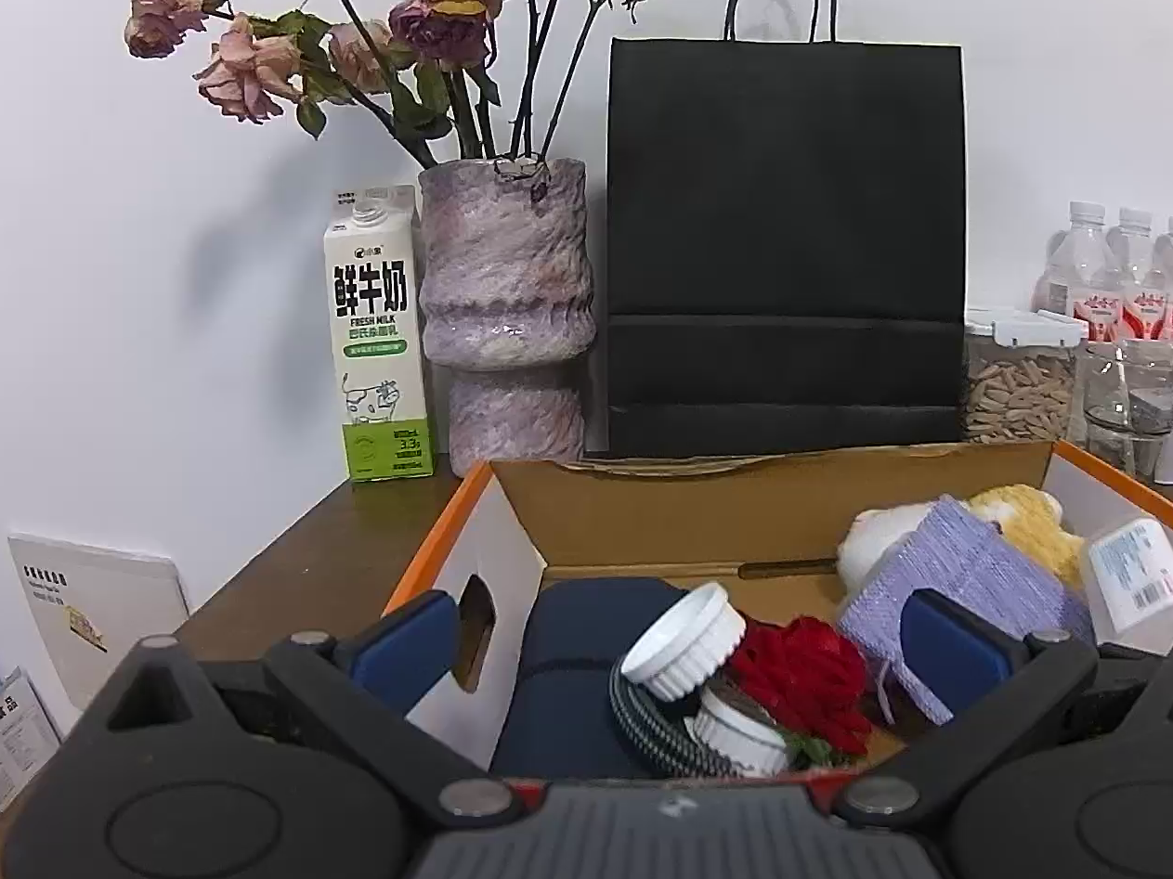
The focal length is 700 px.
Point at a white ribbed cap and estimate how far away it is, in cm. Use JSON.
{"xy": [684, 641], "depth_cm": 19.3}
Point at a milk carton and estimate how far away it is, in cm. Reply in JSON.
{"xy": [377, 342], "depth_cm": 49.9}
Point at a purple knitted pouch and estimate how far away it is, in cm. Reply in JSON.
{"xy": [967, 575], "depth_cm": 24.7}
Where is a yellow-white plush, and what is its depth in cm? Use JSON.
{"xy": [1032, 519], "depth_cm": 30.3}
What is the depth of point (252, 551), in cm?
66.5
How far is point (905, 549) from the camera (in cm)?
24.6
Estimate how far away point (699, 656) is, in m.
0.194
